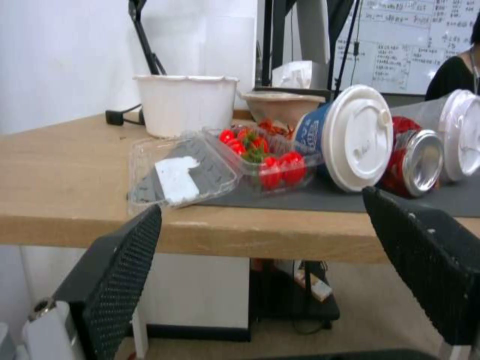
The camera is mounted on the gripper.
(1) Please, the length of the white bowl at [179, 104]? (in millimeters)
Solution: 178
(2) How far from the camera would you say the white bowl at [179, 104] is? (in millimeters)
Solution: 445
